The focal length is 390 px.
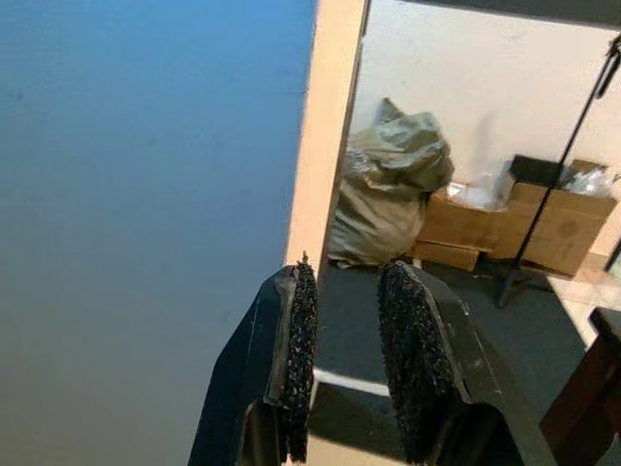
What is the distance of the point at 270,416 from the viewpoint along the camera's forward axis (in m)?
0.07

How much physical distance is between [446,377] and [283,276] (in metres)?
0.04

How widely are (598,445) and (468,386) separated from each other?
1.548 feet

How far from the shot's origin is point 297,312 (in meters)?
0.08

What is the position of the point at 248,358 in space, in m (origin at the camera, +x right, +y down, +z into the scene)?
(-0.011, 0.023, 0.071)

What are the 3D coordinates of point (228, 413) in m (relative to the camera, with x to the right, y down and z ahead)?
(-0.014, 0.031, 0.066)

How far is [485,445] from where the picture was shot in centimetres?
6.6

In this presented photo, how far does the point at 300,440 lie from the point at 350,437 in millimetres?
986

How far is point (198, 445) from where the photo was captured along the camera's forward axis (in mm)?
67

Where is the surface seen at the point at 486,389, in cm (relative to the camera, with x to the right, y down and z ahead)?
(2.9, 2.7, 6.6)

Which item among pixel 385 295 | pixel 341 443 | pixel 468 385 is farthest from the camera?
pixel 341 443

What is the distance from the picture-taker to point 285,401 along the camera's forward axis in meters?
0.07

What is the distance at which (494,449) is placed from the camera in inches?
2.51

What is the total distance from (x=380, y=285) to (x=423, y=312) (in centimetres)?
3.4

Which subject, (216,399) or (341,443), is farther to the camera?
(341,443)

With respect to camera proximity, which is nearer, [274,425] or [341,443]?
[274,425]

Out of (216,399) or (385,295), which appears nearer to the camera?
(216,399)

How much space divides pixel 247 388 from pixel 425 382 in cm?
3.2

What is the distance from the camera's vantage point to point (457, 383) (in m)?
0.07

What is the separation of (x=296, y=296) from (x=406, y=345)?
2.6cm

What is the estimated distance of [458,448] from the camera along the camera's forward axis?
0.226 ft

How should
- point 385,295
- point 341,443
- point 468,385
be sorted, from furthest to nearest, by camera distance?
point 341,443 > point 385,295 > point 468,385

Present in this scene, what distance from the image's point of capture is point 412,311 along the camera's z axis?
83 millimetres
